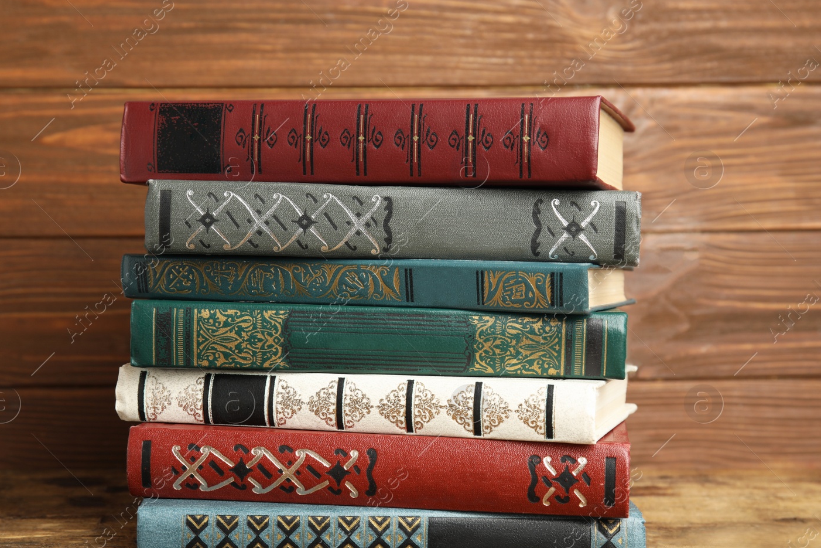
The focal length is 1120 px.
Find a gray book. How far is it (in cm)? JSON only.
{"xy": [392, 222], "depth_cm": 45.9}
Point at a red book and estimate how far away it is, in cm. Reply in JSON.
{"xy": [379, 141], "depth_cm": 45.9}
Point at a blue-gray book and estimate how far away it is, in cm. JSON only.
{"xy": [378, 533], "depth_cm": 45.9}
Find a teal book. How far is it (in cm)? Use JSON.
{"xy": [377, 281], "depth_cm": 46.1}
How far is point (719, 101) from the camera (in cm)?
58.9
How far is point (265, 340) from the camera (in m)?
0.466
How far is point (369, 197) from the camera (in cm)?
46.0
